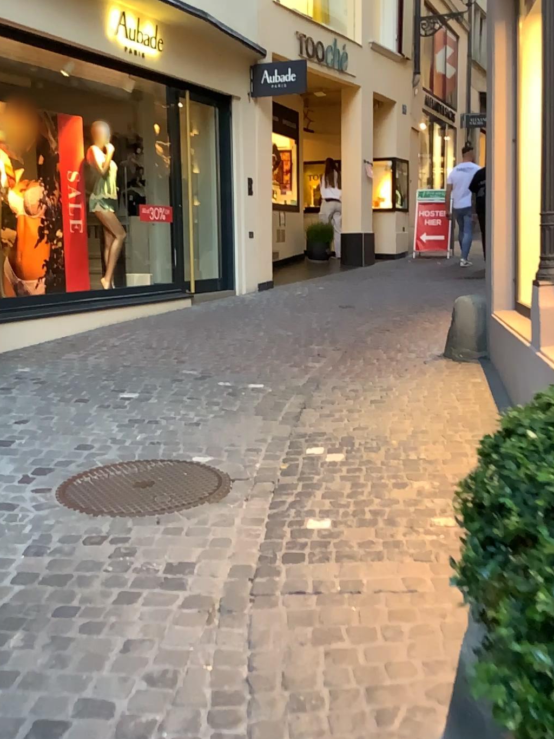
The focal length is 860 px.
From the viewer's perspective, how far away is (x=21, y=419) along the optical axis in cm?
473

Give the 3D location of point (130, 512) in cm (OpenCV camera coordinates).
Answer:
(-57, 56, 344)

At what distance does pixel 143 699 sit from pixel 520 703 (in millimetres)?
1498

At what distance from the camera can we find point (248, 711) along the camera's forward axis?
7.00 ft

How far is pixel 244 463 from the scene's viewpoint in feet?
13.2

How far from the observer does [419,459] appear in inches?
156

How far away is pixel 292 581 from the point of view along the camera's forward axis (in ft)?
9.25

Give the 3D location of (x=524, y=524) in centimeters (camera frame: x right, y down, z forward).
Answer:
(27, 17, 95)

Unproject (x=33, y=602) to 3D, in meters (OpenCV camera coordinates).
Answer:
(-0.74, 0.70, 2.69)

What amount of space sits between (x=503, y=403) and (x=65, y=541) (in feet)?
8.83

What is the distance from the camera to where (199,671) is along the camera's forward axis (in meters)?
2.32

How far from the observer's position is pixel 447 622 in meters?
2.50

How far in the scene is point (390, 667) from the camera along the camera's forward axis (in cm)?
229

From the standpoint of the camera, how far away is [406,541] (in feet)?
10.1
